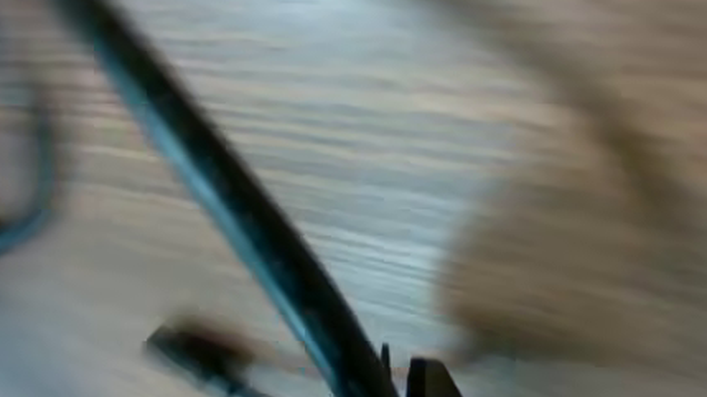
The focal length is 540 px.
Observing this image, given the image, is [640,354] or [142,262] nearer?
[640,354]

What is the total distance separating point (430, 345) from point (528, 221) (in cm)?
3.7

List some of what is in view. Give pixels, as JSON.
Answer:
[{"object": "single strand", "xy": [239, 206]}]

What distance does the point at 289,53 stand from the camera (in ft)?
0.306

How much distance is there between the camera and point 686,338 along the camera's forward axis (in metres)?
0.077

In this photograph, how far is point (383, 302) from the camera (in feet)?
0.353

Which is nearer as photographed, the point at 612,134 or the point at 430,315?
the point at 612,134

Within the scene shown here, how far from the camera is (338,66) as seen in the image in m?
0.089

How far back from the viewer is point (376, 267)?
0.104m

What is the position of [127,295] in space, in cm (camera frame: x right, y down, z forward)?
(-6.4, 2.8, 16.0)

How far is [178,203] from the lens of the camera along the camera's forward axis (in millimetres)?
128

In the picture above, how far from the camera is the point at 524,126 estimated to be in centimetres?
7.7

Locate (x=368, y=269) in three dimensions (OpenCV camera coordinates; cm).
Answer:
(0.3, 1.4, 10.6)

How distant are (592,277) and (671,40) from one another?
0.123 ft

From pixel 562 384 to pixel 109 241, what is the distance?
0.395 feet

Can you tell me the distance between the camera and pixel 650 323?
8.0cm

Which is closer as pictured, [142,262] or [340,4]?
[340,4]

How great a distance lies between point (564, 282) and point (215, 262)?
82 millimetres
